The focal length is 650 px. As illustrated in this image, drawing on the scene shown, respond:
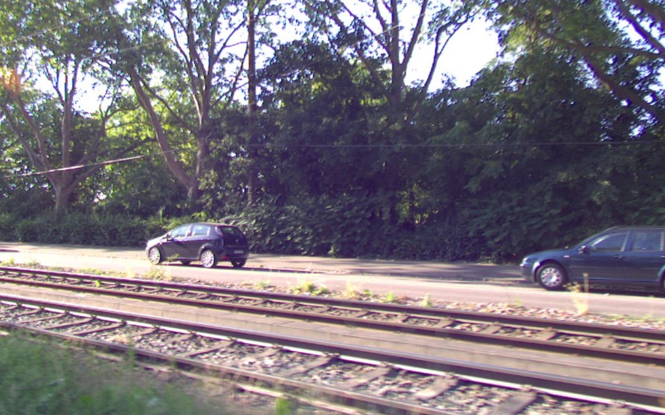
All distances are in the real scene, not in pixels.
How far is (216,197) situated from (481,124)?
42.5 feet

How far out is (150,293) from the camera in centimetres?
1221

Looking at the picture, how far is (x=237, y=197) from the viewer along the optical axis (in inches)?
1117

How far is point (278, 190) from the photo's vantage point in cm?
2806

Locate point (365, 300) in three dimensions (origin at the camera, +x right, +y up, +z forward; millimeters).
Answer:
(523, -1509, 11040)

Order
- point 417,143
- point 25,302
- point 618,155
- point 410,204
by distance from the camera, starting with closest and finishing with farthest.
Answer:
point 25,302 → point 618,155 → point 417,143 → point 410,204

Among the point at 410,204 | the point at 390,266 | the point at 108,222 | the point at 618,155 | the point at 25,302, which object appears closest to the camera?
the point at 25,302

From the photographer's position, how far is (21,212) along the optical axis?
3864cm

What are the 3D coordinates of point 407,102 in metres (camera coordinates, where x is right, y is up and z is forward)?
(2.67, 3.69, 24.14)

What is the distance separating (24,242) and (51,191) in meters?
4.56

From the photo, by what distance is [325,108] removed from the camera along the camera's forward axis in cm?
2595

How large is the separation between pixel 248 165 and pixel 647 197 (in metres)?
13.8

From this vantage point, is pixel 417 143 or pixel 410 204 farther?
pixel 410 204

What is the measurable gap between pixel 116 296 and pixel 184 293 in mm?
1435

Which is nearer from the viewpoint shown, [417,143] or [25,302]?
[25,302]

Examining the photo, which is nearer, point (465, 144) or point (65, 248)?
point (465, 144)

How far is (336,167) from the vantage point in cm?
2536

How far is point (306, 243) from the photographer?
25.7m

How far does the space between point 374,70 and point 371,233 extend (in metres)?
6.62

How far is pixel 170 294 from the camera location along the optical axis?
12193 mm

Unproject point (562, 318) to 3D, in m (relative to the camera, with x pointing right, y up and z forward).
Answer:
(3.08, -1.47, 9.31)

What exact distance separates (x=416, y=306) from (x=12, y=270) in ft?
34.6

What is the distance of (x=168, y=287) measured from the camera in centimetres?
1239
